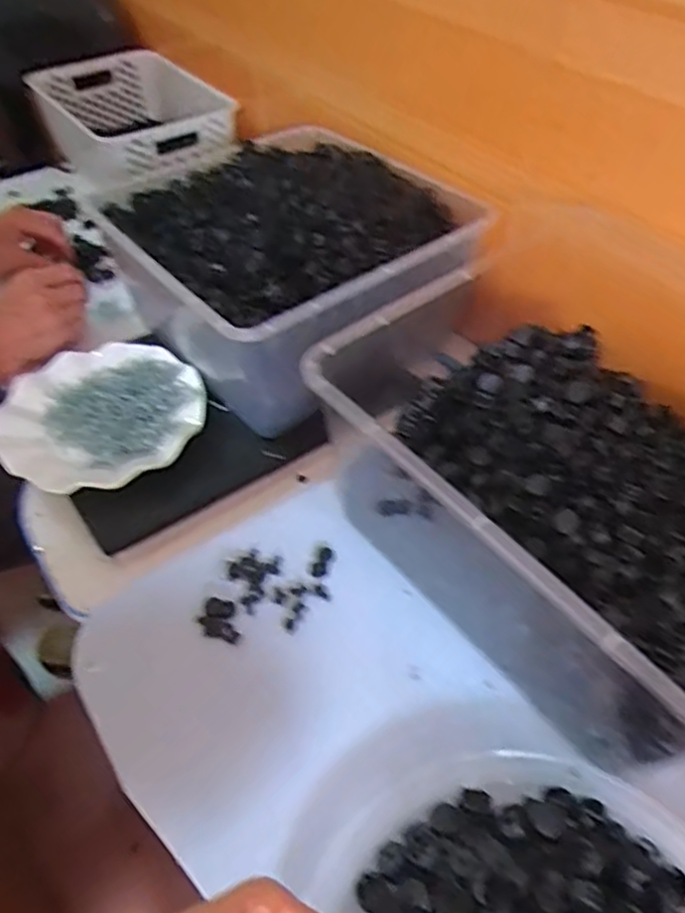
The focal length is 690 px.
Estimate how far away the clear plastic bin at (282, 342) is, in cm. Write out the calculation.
Endpoints: (226, 408), (453, 189)
Actual span ≈ 31.2 cm
Span in the image = √((453 - 226)² + (408 - 189)²) = 315 px
Distance from the camera = focal length × actual span / span in the image = 690 × 31.2 / 315 = 68.3 cm
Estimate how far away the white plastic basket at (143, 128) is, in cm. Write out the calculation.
Endpoints: (53, 146), (235, 101)
Actual span ≈ 28.3 cm
Span in the image = √((235 - 53)² + (146 - 101)²) = 187 px
Distance from the camera = focal length × actual span / span in the image = 690 × 28.3 / 187 = 104.4 cm
